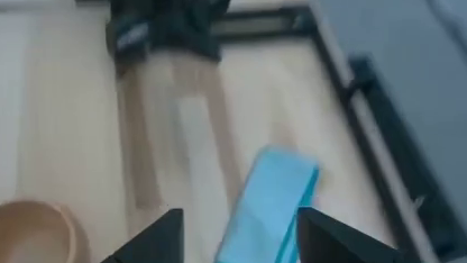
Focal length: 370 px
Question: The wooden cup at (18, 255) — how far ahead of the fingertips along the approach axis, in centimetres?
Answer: Looks like 16.2 cm.

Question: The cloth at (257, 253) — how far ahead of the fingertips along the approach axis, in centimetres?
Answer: Looks like 31.6 cm.

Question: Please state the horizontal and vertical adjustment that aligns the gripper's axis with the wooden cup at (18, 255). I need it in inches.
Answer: Aligning the claw with the wooden cup at (18, 255) in the gripper's frame takes 6.7 in left and 5.1 in down.

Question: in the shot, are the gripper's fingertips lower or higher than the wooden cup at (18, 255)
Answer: In the shot, the gripper's fingertips appear higher than the wooden cup at (18, 255).

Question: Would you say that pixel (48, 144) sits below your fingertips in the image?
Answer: No.

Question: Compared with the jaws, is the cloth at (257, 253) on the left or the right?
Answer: It's right for the cloth at (257, 253).

